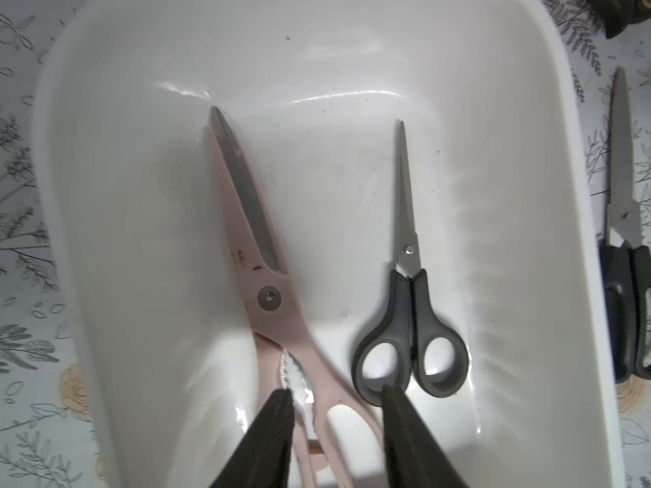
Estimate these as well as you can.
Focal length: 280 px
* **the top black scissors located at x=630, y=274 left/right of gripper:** right
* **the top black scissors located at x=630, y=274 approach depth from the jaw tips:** 8 centimeters
